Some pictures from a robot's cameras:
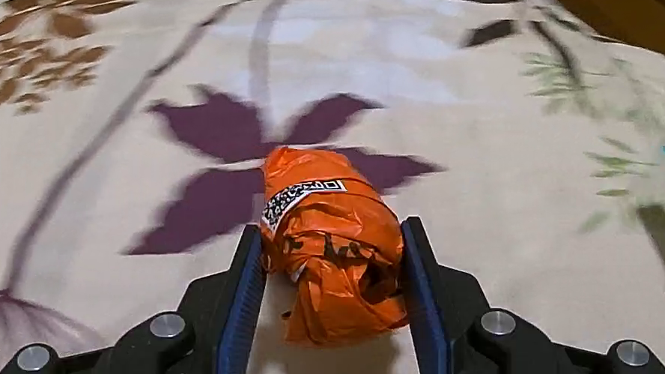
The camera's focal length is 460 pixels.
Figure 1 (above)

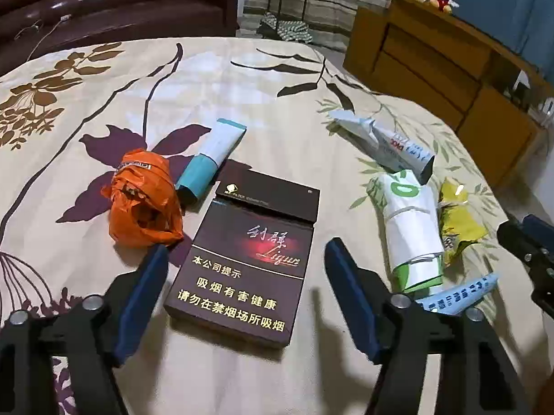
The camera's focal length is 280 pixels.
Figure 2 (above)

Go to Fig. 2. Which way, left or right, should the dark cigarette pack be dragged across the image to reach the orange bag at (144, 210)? left
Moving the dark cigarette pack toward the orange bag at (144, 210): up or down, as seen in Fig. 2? up
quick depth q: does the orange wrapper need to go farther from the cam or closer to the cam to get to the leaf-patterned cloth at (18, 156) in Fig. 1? farther
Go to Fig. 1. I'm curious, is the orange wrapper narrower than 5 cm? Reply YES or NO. YES
